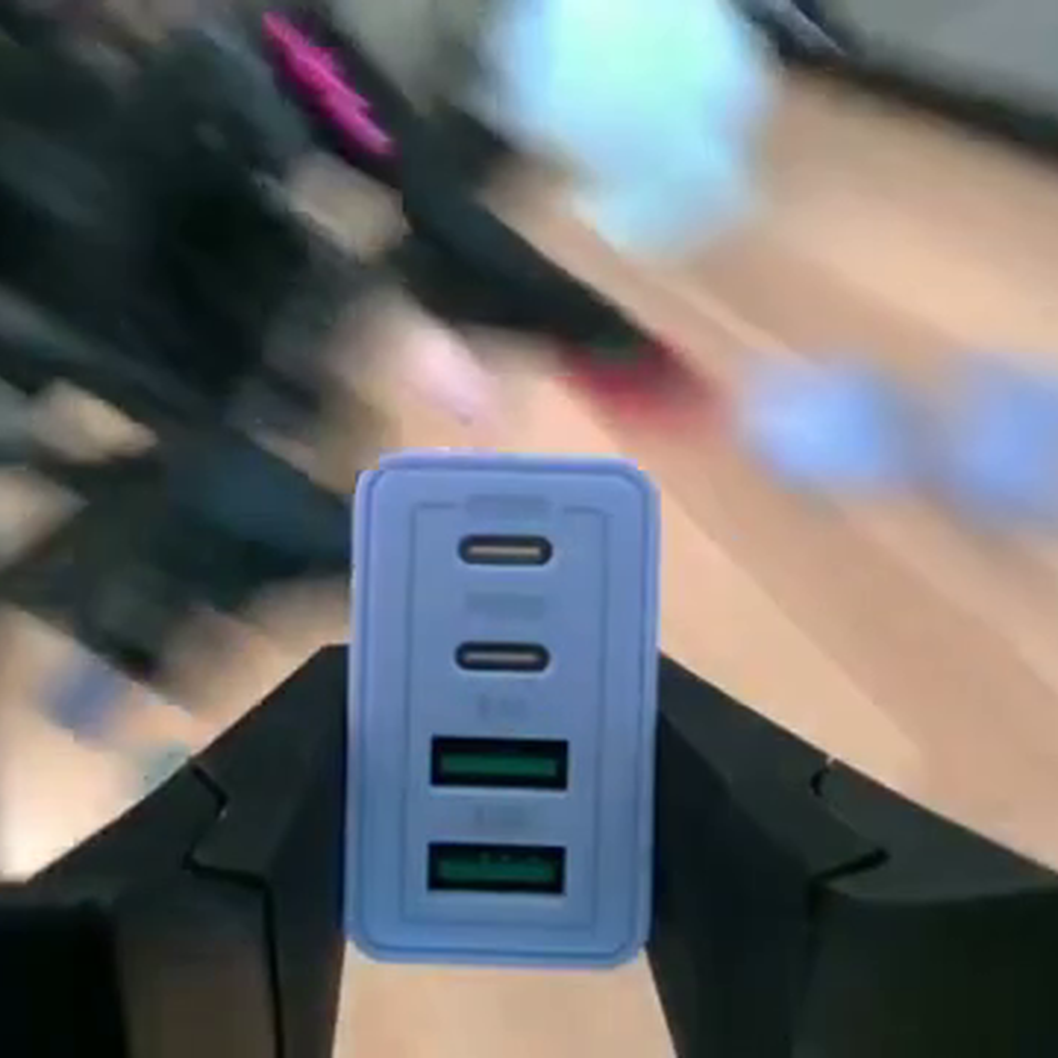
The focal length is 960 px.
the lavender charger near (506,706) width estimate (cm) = 2.8
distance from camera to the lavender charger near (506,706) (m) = 0.085
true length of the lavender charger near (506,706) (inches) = 1.8
